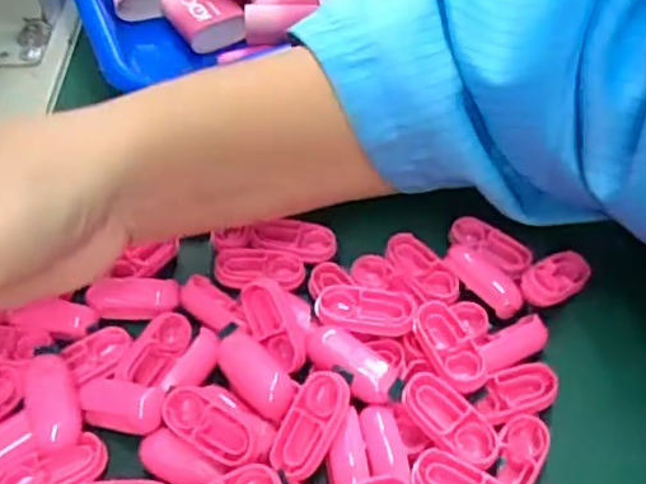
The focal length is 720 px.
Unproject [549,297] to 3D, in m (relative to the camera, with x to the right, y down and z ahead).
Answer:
(0.082, 0.020, 0.262)

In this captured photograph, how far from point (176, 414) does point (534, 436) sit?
117 millimetres

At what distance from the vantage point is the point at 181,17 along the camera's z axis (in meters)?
0.365

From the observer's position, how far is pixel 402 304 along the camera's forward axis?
9.96 inches

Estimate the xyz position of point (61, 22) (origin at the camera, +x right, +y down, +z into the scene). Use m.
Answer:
(-0.138, -0.116, 0.375)

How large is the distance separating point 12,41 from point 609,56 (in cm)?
29.5

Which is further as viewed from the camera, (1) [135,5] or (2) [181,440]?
(1) [135,5]

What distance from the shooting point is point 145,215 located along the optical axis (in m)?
0.232

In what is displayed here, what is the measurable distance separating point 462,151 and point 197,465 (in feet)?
0.457

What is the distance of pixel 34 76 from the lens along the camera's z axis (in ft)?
1.171

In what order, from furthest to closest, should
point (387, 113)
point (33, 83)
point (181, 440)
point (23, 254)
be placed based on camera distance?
point (33, 83) > point (387, 113) > point (181, 440) > point (23, 254)

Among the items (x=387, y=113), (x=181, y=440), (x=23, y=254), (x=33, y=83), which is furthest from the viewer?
(x=33, y=83)

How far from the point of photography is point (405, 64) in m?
0.250

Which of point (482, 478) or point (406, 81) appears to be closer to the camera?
point (482, 478)

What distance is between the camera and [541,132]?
0.248 meters

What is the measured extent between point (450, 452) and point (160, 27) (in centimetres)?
27.3

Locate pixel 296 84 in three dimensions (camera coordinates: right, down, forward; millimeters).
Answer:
(-9, -54, 244)

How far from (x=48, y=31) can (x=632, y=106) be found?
295mm

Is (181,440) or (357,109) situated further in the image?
(357,109)

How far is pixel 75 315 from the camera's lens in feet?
0.842

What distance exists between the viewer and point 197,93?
230 mm

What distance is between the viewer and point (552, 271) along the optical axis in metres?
0.269

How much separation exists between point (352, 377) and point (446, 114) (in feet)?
0.316
